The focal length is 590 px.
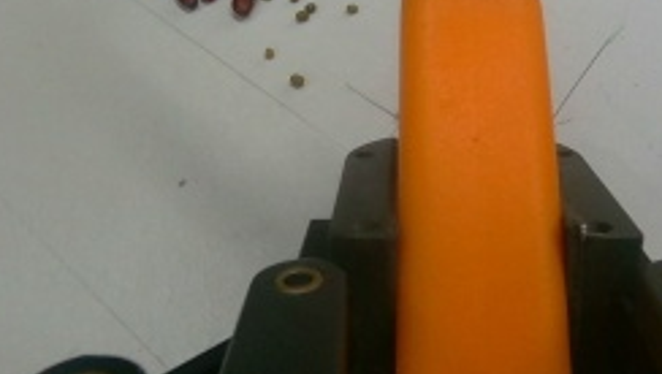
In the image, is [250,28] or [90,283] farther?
[250,28]

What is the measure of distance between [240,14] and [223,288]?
4.72 inches

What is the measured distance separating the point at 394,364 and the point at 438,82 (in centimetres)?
4.2

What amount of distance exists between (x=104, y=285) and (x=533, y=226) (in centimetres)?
16.1

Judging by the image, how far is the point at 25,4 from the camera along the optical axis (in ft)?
0.887

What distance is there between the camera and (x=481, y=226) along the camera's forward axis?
0.264ft

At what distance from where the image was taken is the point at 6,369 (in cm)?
19.3

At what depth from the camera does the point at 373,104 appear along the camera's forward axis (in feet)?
0.747

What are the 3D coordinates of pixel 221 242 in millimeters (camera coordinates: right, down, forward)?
(-36, 18, 206)

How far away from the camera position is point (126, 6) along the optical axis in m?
0.265

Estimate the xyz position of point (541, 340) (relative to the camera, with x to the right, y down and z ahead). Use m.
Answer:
(0.027, 0.020, 0.074)

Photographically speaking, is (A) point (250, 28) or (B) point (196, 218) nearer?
(B) point (196, 218)

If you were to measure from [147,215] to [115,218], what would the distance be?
11 millimetres

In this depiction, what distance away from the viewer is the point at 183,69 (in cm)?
24.5

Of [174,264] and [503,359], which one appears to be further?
[174,264]

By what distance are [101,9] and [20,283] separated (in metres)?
0.123

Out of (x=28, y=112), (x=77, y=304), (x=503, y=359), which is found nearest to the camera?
(x=503, y=359)

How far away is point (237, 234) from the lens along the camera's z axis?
20.7 cm

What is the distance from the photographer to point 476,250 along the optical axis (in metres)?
0.080

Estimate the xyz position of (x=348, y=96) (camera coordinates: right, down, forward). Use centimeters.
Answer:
(0.8, -3.6, 23.1)

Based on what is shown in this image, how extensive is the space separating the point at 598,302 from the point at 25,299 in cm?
18.5

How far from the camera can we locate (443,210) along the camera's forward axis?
83 mm

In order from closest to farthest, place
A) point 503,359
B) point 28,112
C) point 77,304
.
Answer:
1. point 503,359
2. point 77,304
3. point 28,112
